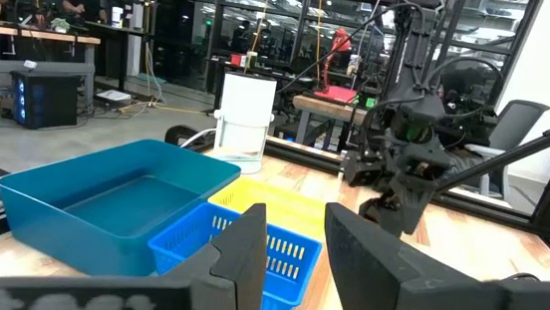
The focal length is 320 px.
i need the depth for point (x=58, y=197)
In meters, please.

Roughly 0.408 m from the viewpoint.

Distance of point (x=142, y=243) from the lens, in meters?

Depth: 0.298 m.

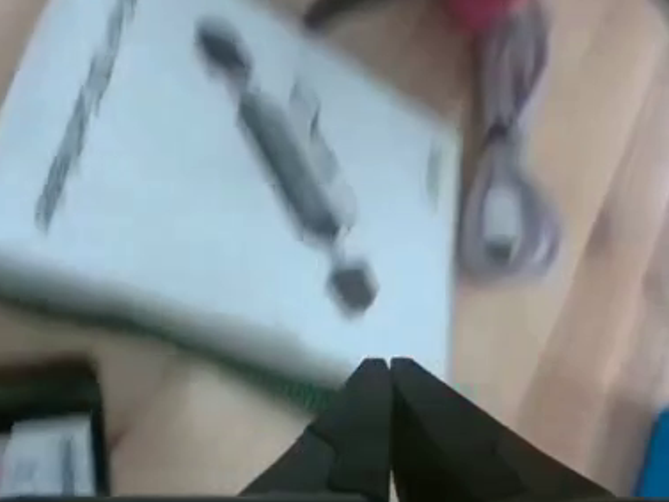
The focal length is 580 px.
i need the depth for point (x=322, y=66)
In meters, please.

Roughly 0.152 m from the viewpoint.

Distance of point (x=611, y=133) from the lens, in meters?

Depth: 0.261 m.

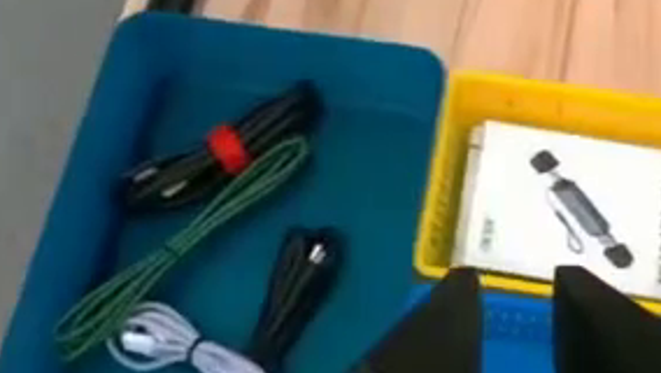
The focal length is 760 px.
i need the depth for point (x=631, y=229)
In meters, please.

Roughly 0.378 m from the viewpoint.

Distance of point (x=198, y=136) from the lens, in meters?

Depth: 0.474 m.

